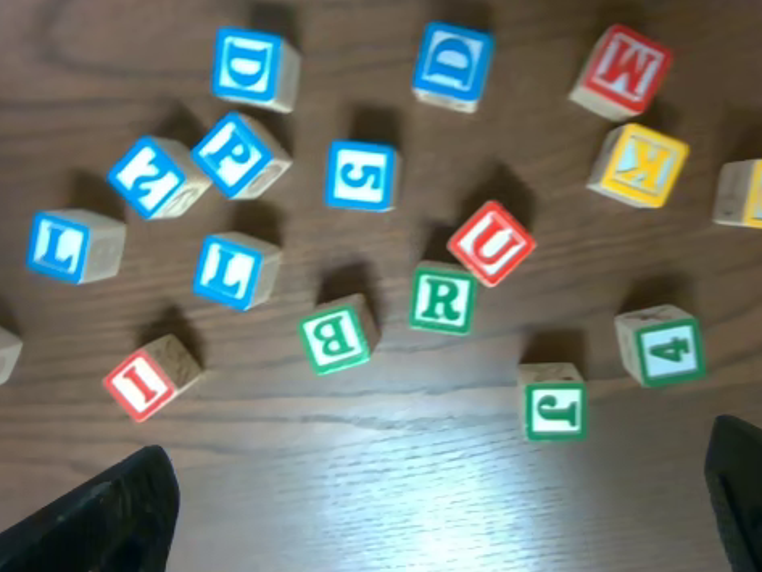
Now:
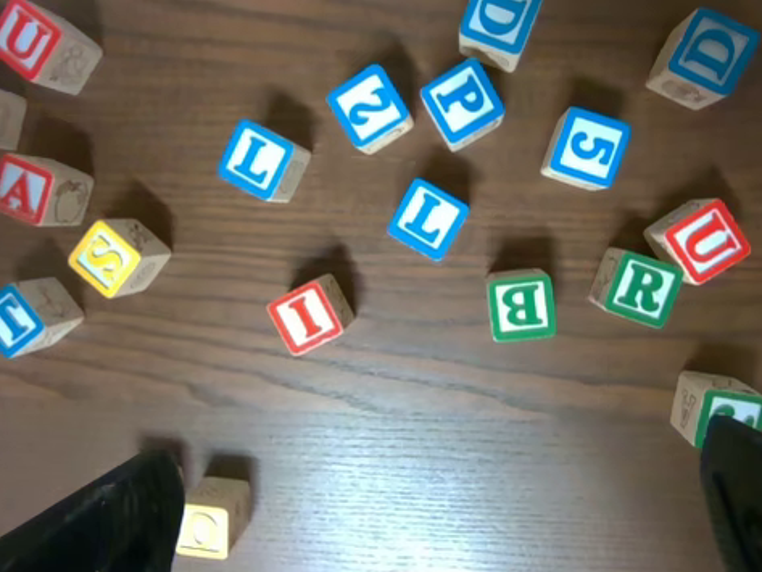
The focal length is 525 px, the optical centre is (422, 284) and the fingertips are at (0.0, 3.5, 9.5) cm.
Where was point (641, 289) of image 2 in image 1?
[440, 300]
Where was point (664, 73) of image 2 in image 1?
[415, 89]
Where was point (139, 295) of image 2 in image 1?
[2, 388]
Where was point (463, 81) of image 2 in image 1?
[227, 136]
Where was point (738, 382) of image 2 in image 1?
[569, 367]
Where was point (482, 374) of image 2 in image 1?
[332, 403]
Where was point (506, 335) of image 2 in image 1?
[325, 368]
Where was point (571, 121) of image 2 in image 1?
[335, 155]
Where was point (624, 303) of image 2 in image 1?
[427, 317]
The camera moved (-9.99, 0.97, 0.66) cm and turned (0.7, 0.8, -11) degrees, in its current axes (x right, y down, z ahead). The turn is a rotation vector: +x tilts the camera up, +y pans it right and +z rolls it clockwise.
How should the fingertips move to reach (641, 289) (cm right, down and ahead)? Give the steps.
Same point in image 1: (440, 300)
Lens distortion: small
Corrected for the turn = (440, 300) rotated by (-0.7, -0.8, 11) degrees = (429, 309)
Disparity in x = 429 − 641 = -212 px
Pixels from centre = 429 − 422 = 7 px
Depth = (focal length × move right − pixels from centre × move ahead) / disparity = (525 × (-9.99) − 7 × 0.66) / (-212) = (-5244.75 − 4.62) / (-212) = -5249.37 / (-212) = 24.8 cm
Right of the camera = (x − centre x) × depth / focal length = (641 − 422) × 24.8 / 525 = 10.3 cm
Down from the camera = (y − centre y) × depth / focal length = (289 − 284) × 24.8 / 525 = 0.2 cm
From the fingertips = (right, down, depth) − fingertips = (10.3, 0.2, 24.8) − (0.0, 3.5, 9.5) = (10.3, -3.3, 15.3) cm
Between the fingers? no
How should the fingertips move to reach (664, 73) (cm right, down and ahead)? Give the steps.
Same point in image 1: (415, 89)
Lens distortion: small
Corrected for the turn = (415, 89) rotated by (-0.7, -0.8, 11) degrees = (444, 98)
Disparity in x = 444 − 664 = -220 px
Pixels from centre = 444 − 422 = 22 px
Depth = (focal length × move right − pixels from centre × move ahead) / disparity = (525 × (-9.99) − 22 × 0.66) / (-220) = (-5244.75 − 14.52) / (-220) = -5259.27 / (-220) = 23.9 cm
Right of the camera = (x − centre x) × depth / focal length = (664 − 422) × 23.9 / 525 = 11.0 cm
Down from the camera = (y − centre y) × depth / focal length = (73 − 284) × 23.9 / 525 = -9.6 cm
From the fingertips = (right, down, depth) − fingertips = (11.0, -9.6, 23.9) − (0.0, 3.5, 9.5) = (11.0, -13.1, 14.4) cm
Between the fingers? no
